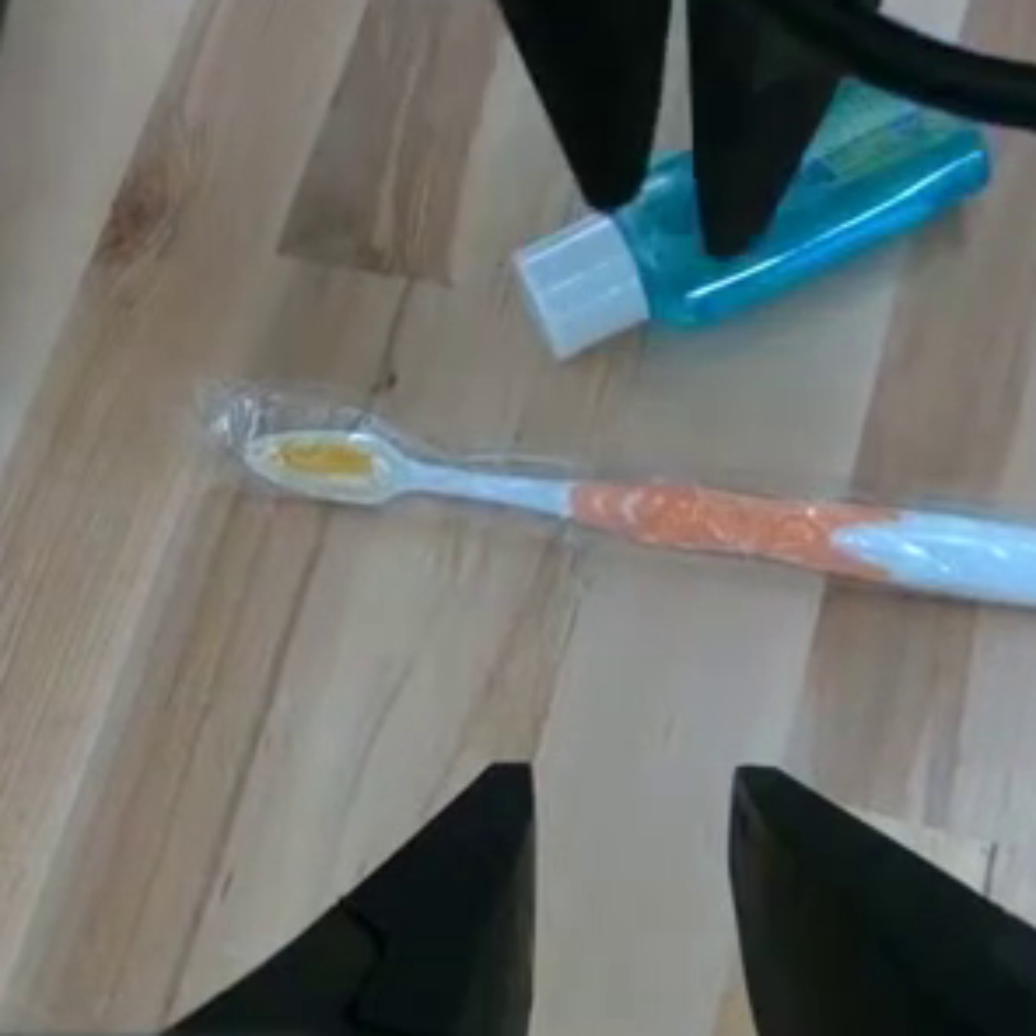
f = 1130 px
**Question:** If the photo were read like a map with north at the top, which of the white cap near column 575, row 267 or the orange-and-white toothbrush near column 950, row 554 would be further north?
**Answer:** the white cap

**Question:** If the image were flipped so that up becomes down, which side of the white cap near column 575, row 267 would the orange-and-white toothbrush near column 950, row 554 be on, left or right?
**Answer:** right

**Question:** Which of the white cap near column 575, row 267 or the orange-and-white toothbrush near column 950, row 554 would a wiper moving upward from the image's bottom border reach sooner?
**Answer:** the orange-and-white toothbrush

